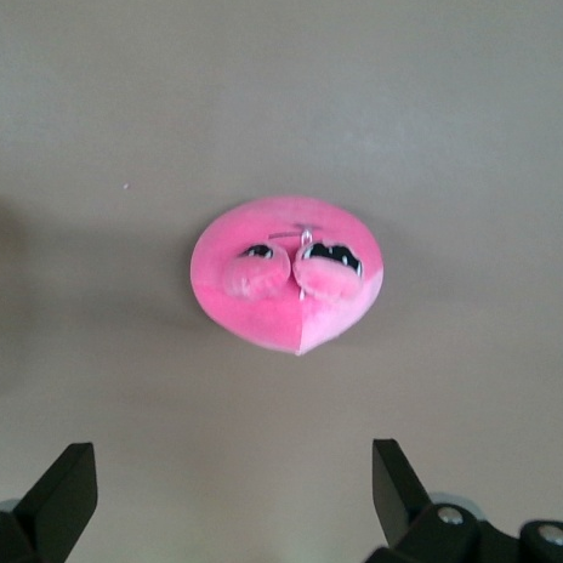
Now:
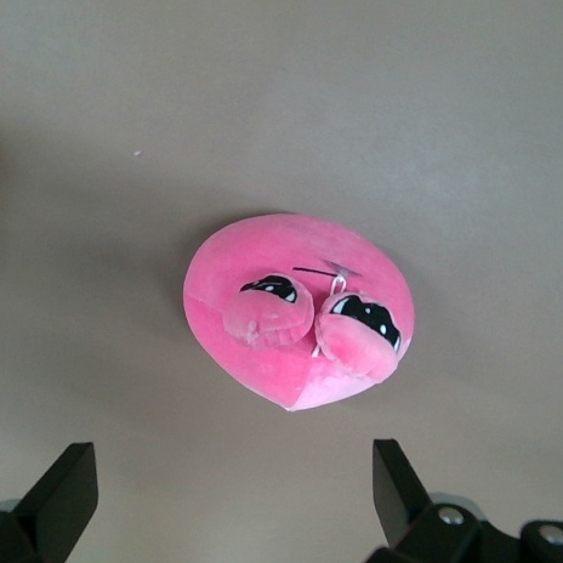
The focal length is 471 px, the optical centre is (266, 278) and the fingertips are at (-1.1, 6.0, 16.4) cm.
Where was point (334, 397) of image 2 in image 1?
[330, 330]
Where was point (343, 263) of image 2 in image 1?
[307, 223]
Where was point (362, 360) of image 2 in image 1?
[332, 286]
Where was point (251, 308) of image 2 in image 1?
[241, 270]
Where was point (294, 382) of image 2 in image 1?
[293, 324]
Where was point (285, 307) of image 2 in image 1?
[265, 262]
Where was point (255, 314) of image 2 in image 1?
[244, 273]
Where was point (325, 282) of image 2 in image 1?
[296, 240]
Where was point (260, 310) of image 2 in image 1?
[247, 269]
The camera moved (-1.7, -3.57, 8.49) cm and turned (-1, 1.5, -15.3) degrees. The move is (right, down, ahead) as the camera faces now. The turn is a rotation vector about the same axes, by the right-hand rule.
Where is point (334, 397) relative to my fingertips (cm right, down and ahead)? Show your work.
In image 1: (330, 330)
Lens distortion: small
Without the rotation = (330, 330) rotated by (1, -1.5, 15.3) degrees = (303, 335)
Disparity in y = 335 - 397 = -62 px
Pixels from centre = 335 - 278 = 57 px
Depth = (focal length * move down - pixels from centre * move ahead) / disparity = (471 * (-3.57) - 57 * 8.49) / (-62) = (-1681.47 - 483.93) / (-62) = -2165.4 / (-62) = 34.9 cm
Right of the camera = (x - centre x) * depth / focal length = (334 - 266) * 34.9 / 471 = 5.0 cm
Down from the camera = (y - centre y) * depth / focal length = (397 - 278) * 34.9 / 471 = 8.8 cm
Offset = (right, down, depth) - fingertips = (5.0, 8.8, 34.9) - (-1.1, 6.0, 16.4) = (6.1, 2.8, 18.5) cm
Between the fingers? no
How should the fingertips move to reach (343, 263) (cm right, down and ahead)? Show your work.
In image 1: (307, 223)
Lens distortion: small
Without the rotation = (307, 223) rotated by (1, -1.5, 15.3) degrees = (309, 226)
Disparity in y = 226 - 263 = -37 px
Pixels from centre = 226 - 278 = -52 px
Depth = (focal length * move down - pixels from centre * move ahead) / disparity = (471 * (-3.57) - (-52) * 8.49) / (-37) = (-1681.47 - (-441.48)) / (-37) = -1239.99 / (-37) = 33.5 cm
Right of the camera = (x - centre x) * depth / focal length = (343 - 266) * 33.5 / 471 = 5.5 cm
Down from the camera = (y - centre y) * depth / focal length = (263 - 278) * 33.5 / 471 = -1.1 cm
Offset = (right, down, depth) - fingertips = (5.5, -1.1, 33.5) - (-1.1, 6.0, 16.4) = (6.6, -7.1, 17.1) cm
Between the fingers? no
